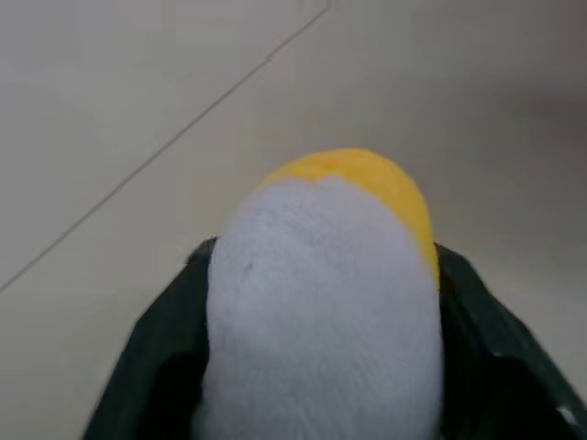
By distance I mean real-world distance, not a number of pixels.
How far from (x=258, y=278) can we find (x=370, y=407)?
0.03m

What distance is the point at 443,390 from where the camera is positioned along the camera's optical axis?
0.197 feet

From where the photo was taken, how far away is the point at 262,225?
61mm

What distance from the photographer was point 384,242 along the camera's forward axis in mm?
62

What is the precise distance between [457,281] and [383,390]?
25mm

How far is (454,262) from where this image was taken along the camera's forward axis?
7.4 centimetres

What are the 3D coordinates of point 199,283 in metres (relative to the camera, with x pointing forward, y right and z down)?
(0.066, -0.017, 0.012)

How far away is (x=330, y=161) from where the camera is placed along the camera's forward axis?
0.07m

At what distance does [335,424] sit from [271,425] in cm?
1.0

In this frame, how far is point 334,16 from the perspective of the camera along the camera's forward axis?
235 mm

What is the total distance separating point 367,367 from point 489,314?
0.077 feet

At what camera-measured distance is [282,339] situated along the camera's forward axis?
55 mm

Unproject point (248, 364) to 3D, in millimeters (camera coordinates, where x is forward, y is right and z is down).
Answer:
(55, -7, 22)

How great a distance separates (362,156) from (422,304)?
3.6 centimetres

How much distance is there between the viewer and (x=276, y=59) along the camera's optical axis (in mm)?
230

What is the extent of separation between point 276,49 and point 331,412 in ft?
0.75

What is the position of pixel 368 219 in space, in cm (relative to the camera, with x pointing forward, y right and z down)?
(6.2, 1.3, 0.0)

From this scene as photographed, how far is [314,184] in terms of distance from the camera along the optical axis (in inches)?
2.52
